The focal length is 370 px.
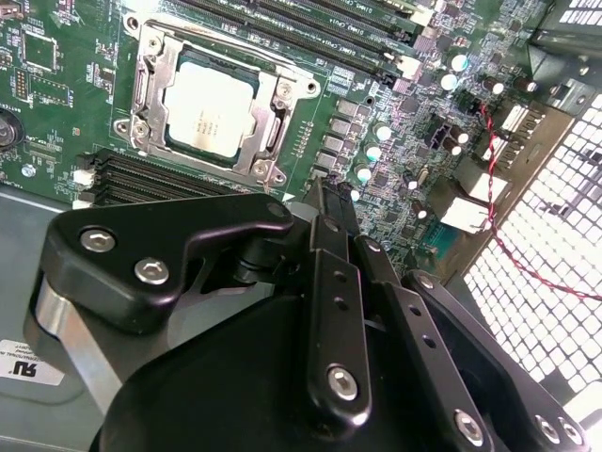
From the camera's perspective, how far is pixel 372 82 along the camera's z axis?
19.6 cm

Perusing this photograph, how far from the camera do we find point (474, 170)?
0.202 metres

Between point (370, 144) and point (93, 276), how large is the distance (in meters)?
0.172

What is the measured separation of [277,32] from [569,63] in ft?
0.465

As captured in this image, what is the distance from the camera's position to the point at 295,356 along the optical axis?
71 mm

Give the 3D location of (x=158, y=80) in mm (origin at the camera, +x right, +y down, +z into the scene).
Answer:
(-73, -74, 191)

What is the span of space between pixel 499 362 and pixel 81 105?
22.9cm

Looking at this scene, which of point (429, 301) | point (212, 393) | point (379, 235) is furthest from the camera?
point (379, 235)

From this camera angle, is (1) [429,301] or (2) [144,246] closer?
(2) [144,246]

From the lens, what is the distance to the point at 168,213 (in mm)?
89

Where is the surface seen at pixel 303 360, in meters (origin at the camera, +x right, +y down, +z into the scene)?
(0.001, 0.025, 0.067)

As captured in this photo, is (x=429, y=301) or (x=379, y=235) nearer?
(x=429, y=301)

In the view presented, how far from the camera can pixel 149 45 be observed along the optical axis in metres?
0.183

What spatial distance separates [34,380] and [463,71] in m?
0.243

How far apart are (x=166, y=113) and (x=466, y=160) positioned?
0.168 meters

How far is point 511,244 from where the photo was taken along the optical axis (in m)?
0.186

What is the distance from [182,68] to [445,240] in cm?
18.3

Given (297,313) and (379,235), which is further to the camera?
(379,235)

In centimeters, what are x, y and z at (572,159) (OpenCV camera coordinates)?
(12.2, -2.9, 16.5)

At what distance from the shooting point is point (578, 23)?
16.2 centimetres

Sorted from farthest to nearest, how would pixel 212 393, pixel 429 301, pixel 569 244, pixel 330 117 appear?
pixel 330 117 → pixel 569 244 → pixel 429 301 → pixel 212 393

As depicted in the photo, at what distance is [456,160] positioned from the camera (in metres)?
0.218

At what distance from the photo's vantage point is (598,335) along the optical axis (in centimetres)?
13.2
